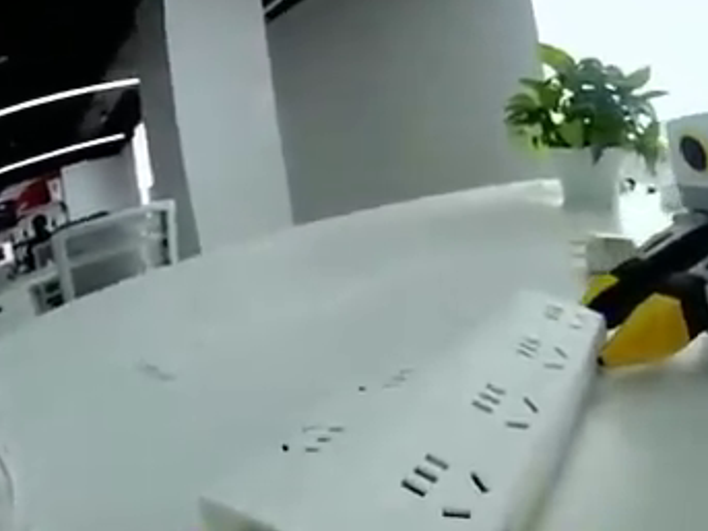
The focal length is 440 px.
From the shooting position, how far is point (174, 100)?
2721 millimetres

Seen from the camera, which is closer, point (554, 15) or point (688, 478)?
point (688, 478)

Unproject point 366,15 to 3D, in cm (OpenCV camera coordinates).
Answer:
(7.0, -185.8, 284.0)

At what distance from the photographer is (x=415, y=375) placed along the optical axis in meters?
0.162

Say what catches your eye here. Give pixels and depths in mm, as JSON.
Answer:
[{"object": "long white power strip", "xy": [411, 465], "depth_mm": 116}, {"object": "potted plant", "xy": [578, 112], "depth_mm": 773}]

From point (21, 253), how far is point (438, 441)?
16.214ft

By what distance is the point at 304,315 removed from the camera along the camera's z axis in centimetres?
36.6

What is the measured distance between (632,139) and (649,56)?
1557 mm

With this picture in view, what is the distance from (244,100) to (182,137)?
23.08 inches

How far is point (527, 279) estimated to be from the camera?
0.377m

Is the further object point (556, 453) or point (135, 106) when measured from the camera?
point (135, 106)

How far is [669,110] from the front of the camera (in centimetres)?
168.8

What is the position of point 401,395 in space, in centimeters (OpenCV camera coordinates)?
(1.7, 4.6, 14.9)

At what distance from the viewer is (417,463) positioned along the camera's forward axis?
0.117 metres

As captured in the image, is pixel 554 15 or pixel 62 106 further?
pixel 62 106

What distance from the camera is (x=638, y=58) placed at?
5.652 feet

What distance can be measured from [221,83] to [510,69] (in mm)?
1992

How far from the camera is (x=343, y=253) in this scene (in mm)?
604
